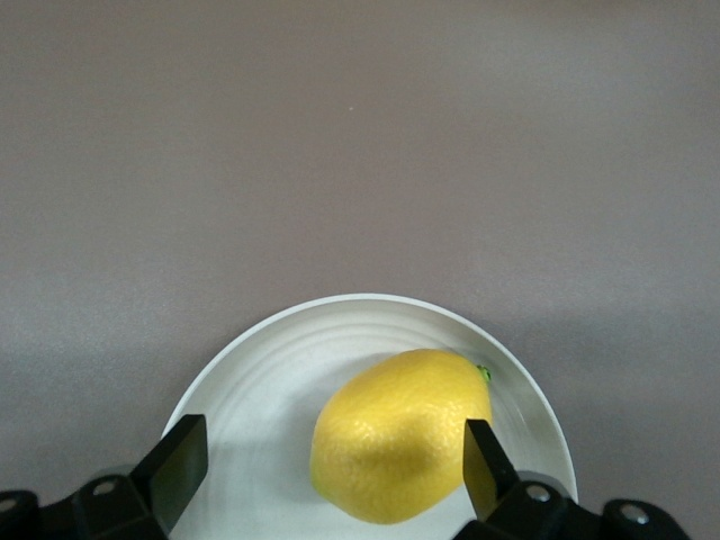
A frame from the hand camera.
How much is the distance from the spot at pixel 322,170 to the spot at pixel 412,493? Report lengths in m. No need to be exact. About 0.17 m.
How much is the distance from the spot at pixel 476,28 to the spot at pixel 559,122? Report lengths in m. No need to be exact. About 0.08 m.
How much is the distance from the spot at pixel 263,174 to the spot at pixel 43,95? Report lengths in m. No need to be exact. About 0.13 m.
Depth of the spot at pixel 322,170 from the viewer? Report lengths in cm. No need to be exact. That's 24 cm.
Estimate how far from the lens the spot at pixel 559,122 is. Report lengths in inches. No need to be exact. That's 10 in.
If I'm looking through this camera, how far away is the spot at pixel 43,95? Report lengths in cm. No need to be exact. The depth is 24 cm.
